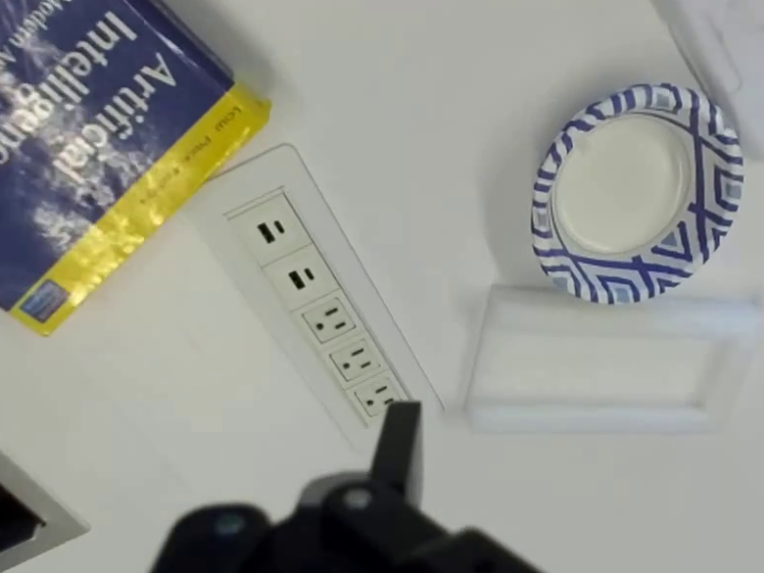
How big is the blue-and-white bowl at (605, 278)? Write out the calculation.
Physical span ≈ 14.7 cm
Opposite edges: (532, 244), (739, 144)
Apparent span = √((739 - 532)² + (244 - 144)²) = 230 px
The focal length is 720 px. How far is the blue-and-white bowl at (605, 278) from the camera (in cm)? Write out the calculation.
Distance = focal length · physical span / apparent span = 720 · 14.7 / 230 = 46.0 cm
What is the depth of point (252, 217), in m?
0.45
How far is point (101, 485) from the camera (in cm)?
53.1
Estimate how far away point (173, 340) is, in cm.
48.3
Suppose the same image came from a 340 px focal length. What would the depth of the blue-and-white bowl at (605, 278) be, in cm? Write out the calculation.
Distance = focal length · physical span / apparent span = 340 · 14.7 / 230 = 21.7 cm
